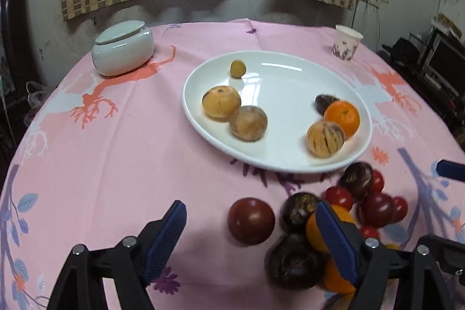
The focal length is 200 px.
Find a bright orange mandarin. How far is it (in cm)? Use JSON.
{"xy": [342, 118], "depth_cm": 21.2}
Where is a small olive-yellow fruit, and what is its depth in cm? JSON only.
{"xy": [238, 68], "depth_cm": 29.3}
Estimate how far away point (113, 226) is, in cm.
14.2
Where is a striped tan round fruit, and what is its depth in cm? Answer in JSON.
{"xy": [325, 139], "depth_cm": 18.9}
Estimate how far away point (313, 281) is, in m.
0.123
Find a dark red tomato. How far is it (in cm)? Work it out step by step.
Pixel: (251, 221)
Opposite edges: (227, 226), (274, 216)
Span in the image = √((274 - 227)² + (226 - 216)²) = 48 px
Actual span ≈ 3.6 cm
Depth = focal length × actual span / span in the image = 200 × 3.6 / 48 = 15.0 cm
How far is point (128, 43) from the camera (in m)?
0.270
